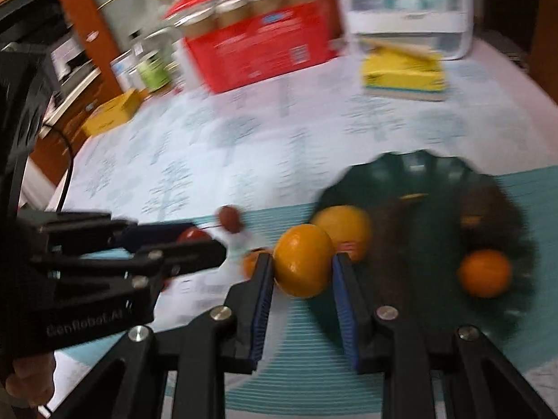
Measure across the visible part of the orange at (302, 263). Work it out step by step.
Actual size ≈ 3.4 cm
Edge pixels: (297, 296), (308, 224)
Size in pixels = √((308 - 297)² + (296 - 224)²) = 73 px
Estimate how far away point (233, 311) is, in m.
0.081
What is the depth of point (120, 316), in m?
0.073
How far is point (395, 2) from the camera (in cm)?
40.1
